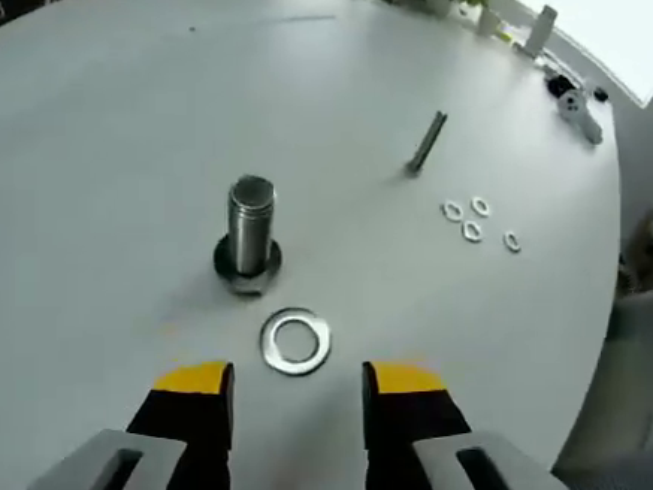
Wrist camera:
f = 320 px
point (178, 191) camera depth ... 187 mm
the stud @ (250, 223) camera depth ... 122 mm
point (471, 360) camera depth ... 171 mm
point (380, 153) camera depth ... 252 mm
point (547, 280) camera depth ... 223 mm
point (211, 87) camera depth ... 257 mm
